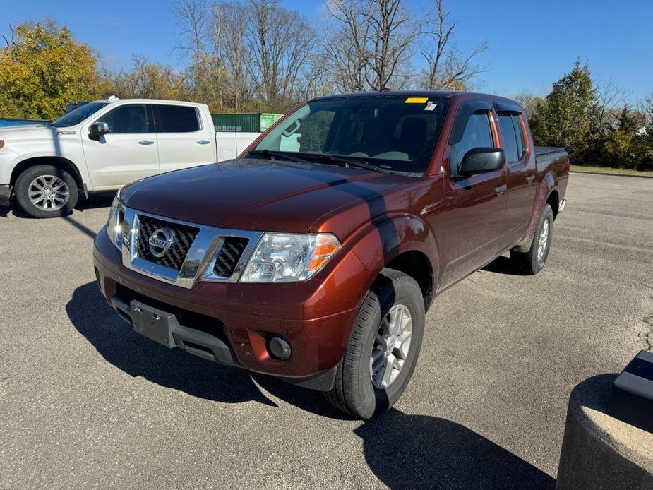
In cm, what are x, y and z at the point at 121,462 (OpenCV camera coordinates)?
(-100, 107, 234)

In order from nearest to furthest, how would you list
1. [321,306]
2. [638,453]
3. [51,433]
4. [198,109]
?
[638,453] → [321,306] → [51,433] → [198,109]

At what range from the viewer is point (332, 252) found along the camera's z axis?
2.23m

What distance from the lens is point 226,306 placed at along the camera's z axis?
2.18 metres

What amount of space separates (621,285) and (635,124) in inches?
965

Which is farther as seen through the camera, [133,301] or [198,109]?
[198,109]

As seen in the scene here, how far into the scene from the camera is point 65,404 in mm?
2779

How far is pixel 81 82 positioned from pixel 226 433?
23.7 metres

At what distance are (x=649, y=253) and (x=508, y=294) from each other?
3.41 m

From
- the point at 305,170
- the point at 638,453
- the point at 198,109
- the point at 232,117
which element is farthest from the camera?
the point at 232,117

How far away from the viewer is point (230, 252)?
2.27 m

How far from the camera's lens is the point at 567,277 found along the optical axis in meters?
5.57

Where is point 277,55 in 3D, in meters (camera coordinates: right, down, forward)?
(-4.68, -17.97, 45.31)

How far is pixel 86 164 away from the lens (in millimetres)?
7934

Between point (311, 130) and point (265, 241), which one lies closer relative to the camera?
point (265, 241)

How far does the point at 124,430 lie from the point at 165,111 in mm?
7431

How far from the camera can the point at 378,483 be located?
89.3 inches

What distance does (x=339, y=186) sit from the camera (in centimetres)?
270

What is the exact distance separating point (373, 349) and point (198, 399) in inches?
43.6

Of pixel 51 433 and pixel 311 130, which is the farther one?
pixel 311 130

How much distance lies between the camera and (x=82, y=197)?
947 centimetres

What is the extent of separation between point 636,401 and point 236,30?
46637 mm

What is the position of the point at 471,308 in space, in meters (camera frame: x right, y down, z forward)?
(1.36, 0.60, 4.50)
